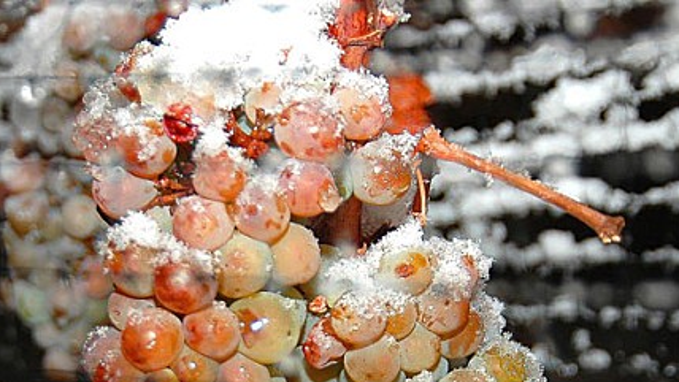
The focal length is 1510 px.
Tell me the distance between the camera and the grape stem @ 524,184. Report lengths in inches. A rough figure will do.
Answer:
12
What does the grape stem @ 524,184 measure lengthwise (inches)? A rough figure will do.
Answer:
2
